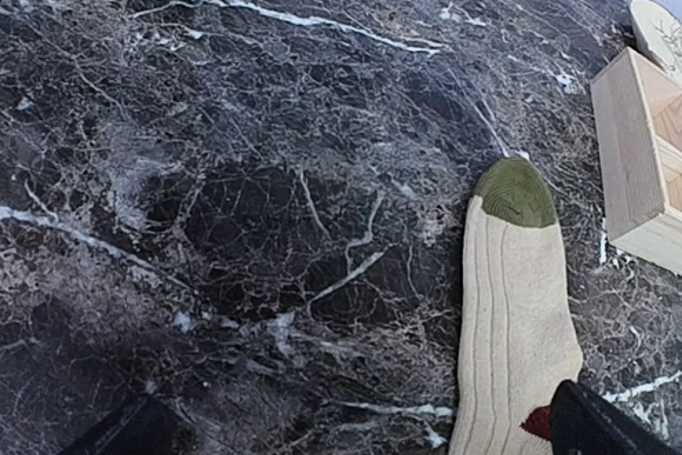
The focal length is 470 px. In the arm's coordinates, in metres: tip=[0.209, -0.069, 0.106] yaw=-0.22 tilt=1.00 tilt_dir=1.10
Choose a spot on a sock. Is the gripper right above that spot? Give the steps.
Sock: at (520, 349)
Spot straight below the gripper: (271, 421)
Offset right in the picture: about 0.125 m
Offset up in the picture: about 0.033 m
Picture right, in the arm's axes = (cos(yaw), sin(yaw)) = (cos(-0.22), sin(-0.22)) = (0.976, -0.218)
Picture up, in the arm's axes = (-sin(yaw), cos(yaw)) = (0.218, 0.976)
Move = offset right * picture right + offset up * picture up = 0.125 * (0.976, -0.218) + 0.033 * (0.218, 0.976) = (0.129, 0.005) m
Target = tip + move = (0.209, -0.069) + (0.129, 0.005) = (0.338, -0.064) m
Distance to move = sqrt(0.129^2 + 0.005^2) = 0.129 m
Lined up (within 0.02 m)? 0.129 >= 0.02, so no
